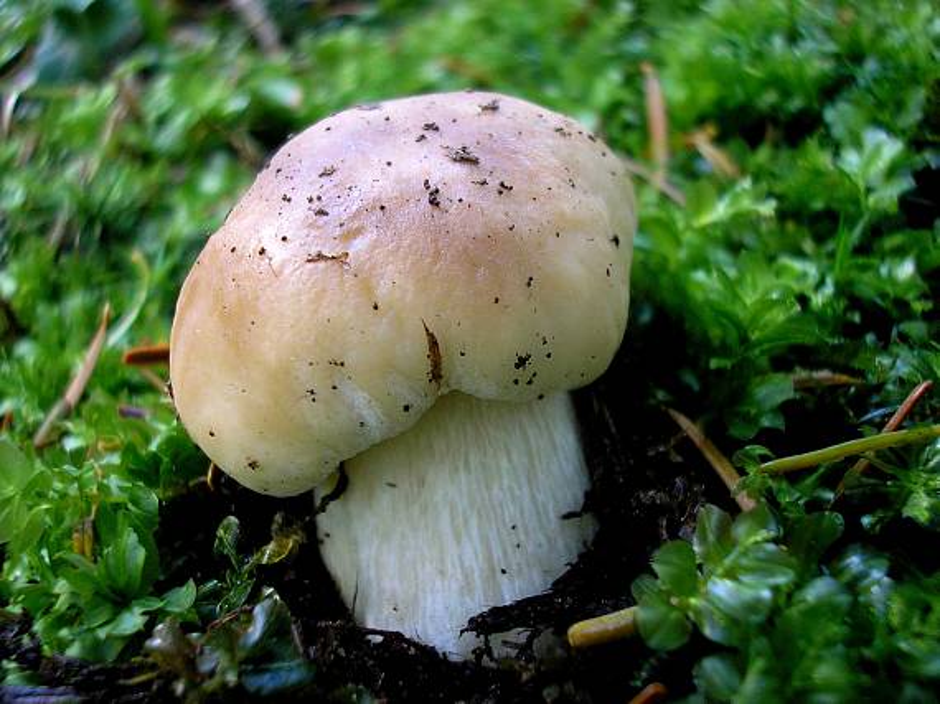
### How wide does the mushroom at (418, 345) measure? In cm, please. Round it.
about 7 cm

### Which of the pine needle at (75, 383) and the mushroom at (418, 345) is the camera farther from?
the pine needle

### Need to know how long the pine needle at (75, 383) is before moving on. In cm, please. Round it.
about 3 cm

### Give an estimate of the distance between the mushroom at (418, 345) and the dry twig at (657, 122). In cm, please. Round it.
about 12 cm

